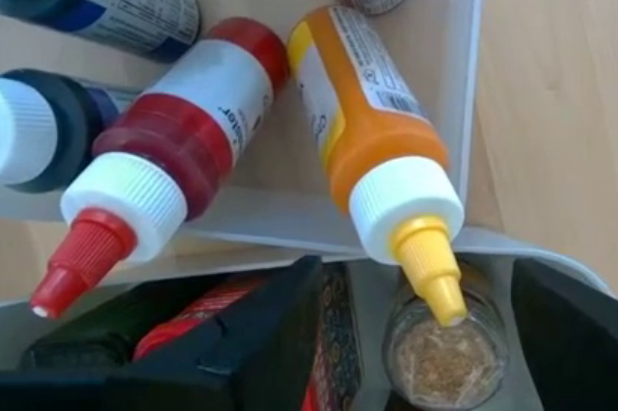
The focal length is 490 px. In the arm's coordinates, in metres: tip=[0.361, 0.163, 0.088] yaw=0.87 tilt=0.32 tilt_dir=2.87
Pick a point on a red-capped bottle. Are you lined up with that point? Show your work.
Red-capped bottle: pixel (171, 148)
Spot straight below the gripper: (415, 278)
Error right in the image ≈ -0.064 m
Error up in the image ≈ 0.030 m
Image right, in the arm's axes = (cos(yaw), sin(yaw)) = (cos(0.87), sin(0.87)) = (0.645, 0.764)
Image up, in the arm's axes = (-sin(yaw), cos(yaw)) = (-0.764, 0.645)
Move = error right × image right + error up × image up = -0.064 × (0.645, 0.764) + 0.030 × (-0.764, 0.645) = (-0.064, -0.030) m
Goal = tip + move = (0.361, 0.163) + (-0.064, -0.030) = (0.297, 0.133) m
Distance to move = √((-0.064)² + (-0.030)²) = 0.071 m
Lined up (within 0.02 m)? 0.071 ≥ 0.02, so no
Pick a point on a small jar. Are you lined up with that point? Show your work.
Small jar: pixel (445, 362)
Spot straight below the gripper: (415, 278)
Error right in the image ≈ 0.007 m
Error up in the image ≈ -0.033 m
Image right, in the arm's axes = (cos(yaw), sin(yaw)) = (cos(0.87), sin(0.87)) = (0.645, 0.764)
Image up, in the arm's axes = (-sin(yaw), cos(yaw)) = (-0.764, 0.645)
Move = error right × image right + error up × image up = 0.007 × (0.645, 0.764) + (-0.033) × (-0.764, 0.645) = (0.030, -0.016) m
Goal = tip + move = (0.361, 0.163) + (0.030, -0.016) = (0.391, 0.147) m
Distance to move = √(0.030² + (-0.016)²) = 0.034 m
Lined up (within 0.02 m)? 0.034 ≥ 0.02, so no
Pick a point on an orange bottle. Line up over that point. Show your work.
Orange bottle: pixel (385, 158)
Spot straight below the gripper: (415, 278)
Error right in the image ≈ -0.008 m
Error up in the image ≈ 0.027 m
Image right, in the arm's axes = (cos(yaw), sin(yaw)) = (cos(0.87), sin(0.87)) = (0.645, 0.764)
Image up, in the arm's axes = (-sin(yaw), cos(yaw)) = (-0.764, 0.645)
Move = error right × image right + error up × image up = -0.008 × (0.645, 0.764) + 0.027 × (-0.764, 0.645) = (-0.026, 0.011) m
Goal = tip + move = (0.361, 0.163) + (-0.026, 0.011) = (0.335, 0.174) m
Distance to move = √((-0.026)² + 0.011²) = 0.028 m
Already lined up (within 0.02 m)? 0.028 ≥ 0.02, so no
